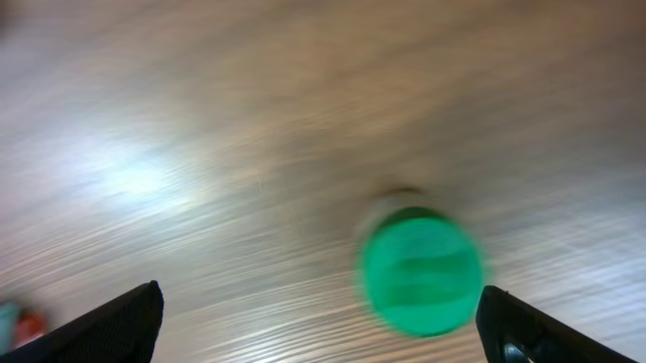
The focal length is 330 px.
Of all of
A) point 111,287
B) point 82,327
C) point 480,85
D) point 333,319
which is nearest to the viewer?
point 82,327

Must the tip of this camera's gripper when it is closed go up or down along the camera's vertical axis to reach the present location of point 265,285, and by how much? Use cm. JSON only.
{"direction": "down", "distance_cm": 5.1}

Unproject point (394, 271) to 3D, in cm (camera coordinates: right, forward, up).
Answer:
(3.8, 16.5, -4.6)

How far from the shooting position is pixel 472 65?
0.736ft

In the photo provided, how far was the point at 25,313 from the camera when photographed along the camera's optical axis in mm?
301

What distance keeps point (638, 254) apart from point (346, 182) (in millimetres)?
209

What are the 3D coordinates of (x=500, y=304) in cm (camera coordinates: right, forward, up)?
(4.6, 8.3, -3.2)

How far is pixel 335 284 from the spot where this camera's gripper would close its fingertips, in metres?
0.171

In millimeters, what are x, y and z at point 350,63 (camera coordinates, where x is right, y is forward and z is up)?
(22, 235, 85)

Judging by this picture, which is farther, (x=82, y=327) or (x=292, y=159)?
(x=292, y=159)

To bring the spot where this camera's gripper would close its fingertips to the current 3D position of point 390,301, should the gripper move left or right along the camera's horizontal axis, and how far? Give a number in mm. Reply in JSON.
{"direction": "right", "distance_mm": 36}

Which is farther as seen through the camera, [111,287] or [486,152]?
[111,287]

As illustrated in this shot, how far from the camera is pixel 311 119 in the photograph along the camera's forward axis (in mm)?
244

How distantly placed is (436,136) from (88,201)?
11.38 inches

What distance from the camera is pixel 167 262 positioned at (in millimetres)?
276

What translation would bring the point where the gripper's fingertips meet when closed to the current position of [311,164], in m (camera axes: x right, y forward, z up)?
(-0.006, 0.153, 0.047)

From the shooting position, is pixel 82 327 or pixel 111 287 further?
pixel 111 287

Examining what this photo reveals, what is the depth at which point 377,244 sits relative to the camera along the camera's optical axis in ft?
0.538

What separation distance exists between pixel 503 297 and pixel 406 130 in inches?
6.59

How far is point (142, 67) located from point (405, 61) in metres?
0.201

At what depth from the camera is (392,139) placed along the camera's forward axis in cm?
23.8

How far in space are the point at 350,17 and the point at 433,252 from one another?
0.557 ft

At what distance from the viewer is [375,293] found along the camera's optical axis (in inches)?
6.61

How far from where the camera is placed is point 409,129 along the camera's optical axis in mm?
236

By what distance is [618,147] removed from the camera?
0.219 metres

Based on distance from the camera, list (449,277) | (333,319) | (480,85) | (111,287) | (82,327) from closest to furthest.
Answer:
(82,327) → (449,277) → (480,85) → (333,319) → (111,287)

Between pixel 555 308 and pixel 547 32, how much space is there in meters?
0.195
